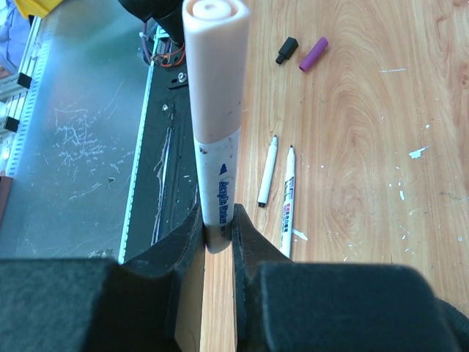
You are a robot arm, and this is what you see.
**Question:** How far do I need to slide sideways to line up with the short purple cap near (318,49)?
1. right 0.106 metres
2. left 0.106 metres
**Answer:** 1.

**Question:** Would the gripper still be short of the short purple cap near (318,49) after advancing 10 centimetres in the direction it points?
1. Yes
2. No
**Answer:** 1.

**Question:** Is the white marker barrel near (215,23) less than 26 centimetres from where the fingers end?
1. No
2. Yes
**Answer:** 2.

